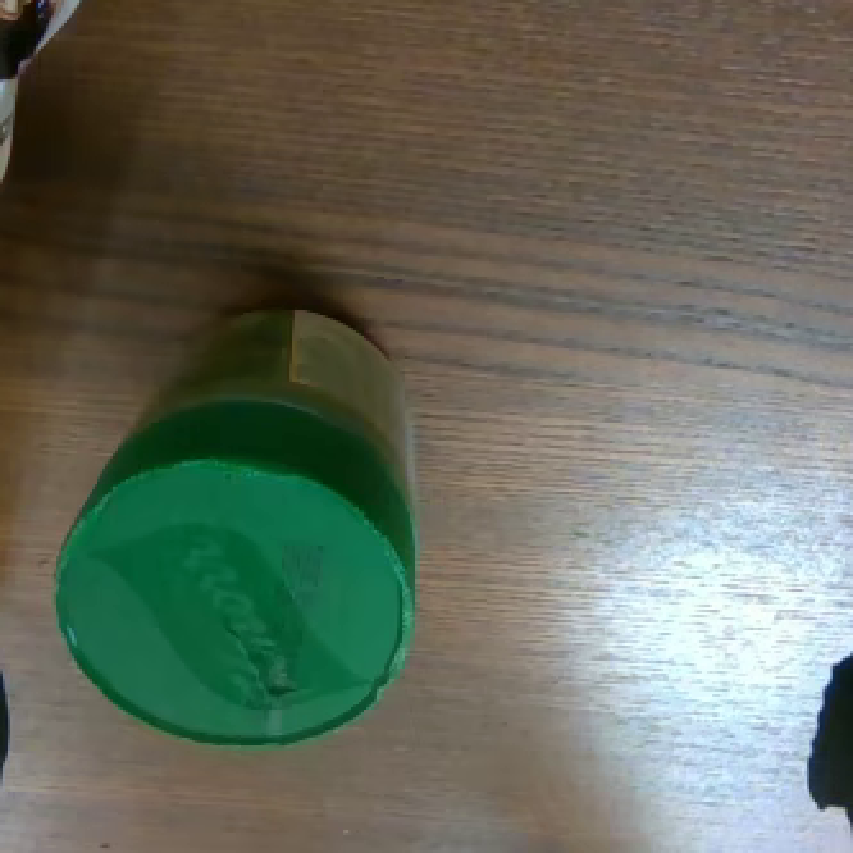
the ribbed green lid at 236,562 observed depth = 6 in.
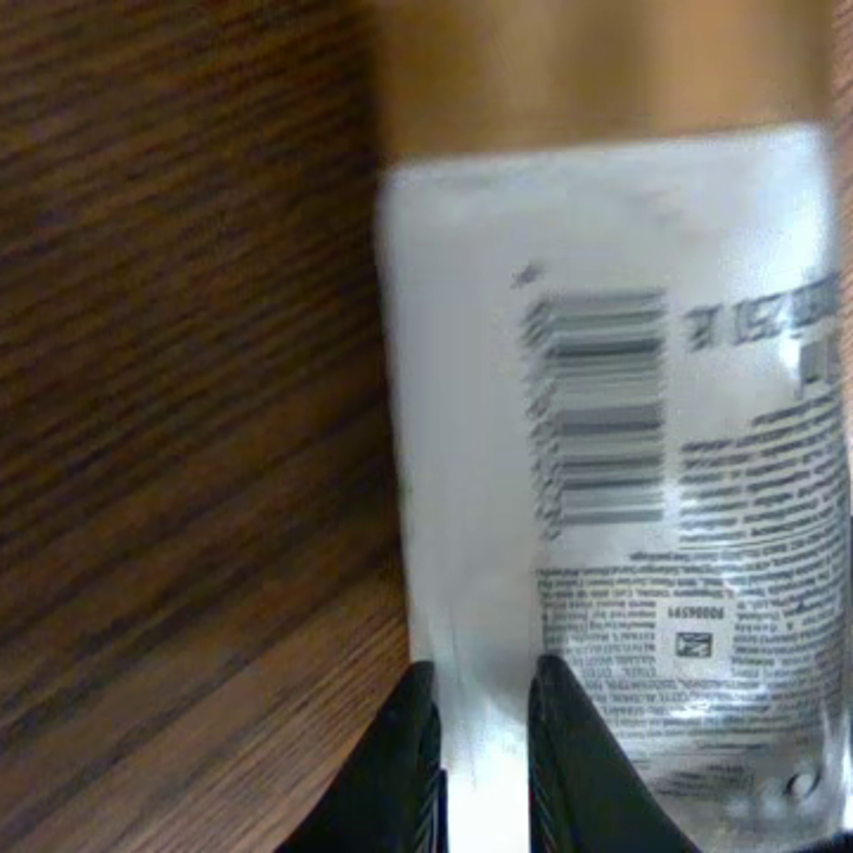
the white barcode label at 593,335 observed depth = 3 in.
